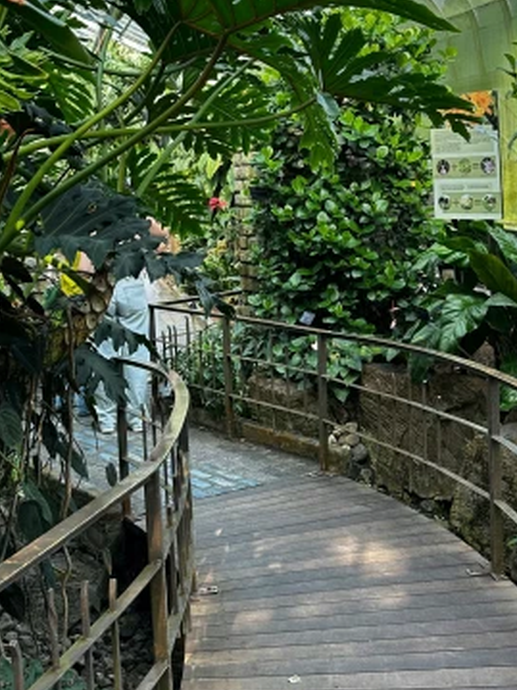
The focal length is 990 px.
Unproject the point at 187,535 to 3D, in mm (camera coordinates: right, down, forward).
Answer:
(-226, 596, 3254)

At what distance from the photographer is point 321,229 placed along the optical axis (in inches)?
229

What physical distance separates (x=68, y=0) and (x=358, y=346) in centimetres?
424

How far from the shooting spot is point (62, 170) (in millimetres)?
2986

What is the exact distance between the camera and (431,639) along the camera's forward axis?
301 centimetres

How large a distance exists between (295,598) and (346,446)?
2164 millimetres

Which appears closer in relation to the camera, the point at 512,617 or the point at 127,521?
the point at 512,617

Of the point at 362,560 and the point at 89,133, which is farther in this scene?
the point at 362,560

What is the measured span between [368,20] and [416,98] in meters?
3.42

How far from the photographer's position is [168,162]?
3.05 m

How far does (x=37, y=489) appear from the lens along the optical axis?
8.50 ft

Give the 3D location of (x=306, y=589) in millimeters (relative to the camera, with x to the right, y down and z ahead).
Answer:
(163, 812, 3468)

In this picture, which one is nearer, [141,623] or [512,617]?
[512,617]

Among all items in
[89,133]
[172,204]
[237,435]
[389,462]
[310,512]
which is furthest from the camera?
[237,435]

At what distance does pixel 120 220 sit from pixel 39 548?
0.87 m

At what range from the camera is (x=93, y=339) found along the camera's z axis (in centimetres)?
279

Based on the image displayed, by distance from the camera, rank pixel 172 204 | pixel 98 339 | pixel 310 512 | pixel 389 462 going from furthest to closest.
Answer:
pixel 389 462
pixel 310 512
pixel 172 204
pixel 98 339

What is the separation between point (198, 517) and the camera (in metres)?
4.39

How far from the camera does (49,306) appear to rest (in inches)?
100

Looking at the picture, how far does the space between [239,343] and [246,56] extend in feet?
15.1

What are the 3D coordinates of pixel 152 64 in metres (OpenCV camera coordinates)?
(-0.20, -0.54, 1.85)

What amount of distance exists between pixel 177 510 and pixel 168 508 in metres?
0.13

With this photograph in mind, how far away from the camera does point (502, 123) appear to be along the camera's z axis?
4989 mm
